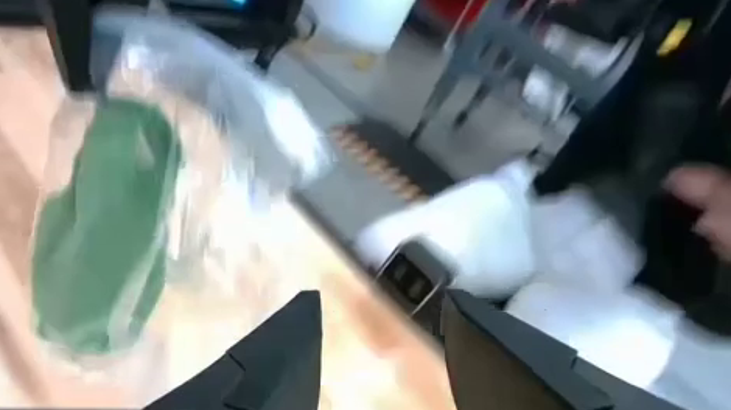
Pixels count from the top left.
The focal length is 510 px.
The range from the camera to the point at [570, 188] is 83.3 centimetres.
The point at [503, 404] and the point at [341, 126] differ in depth, and the closer of them is the point at [503, 404].
Relative to the camera, the point at [543, 218] sits at a depth of 81.9 centimetres.
